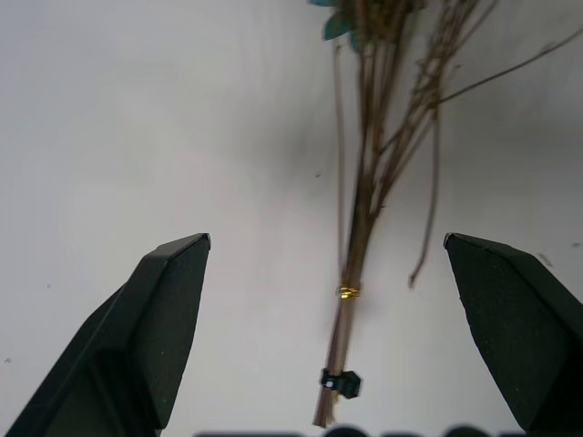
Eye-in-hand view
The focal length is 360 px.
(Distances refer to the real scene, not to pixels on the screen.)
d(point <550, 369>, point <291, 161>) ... 136 mm
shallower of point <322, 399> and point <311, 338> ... Point <322, 399>
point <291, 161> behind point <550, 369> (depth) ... 114 mm
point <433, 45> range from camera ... 156 mm
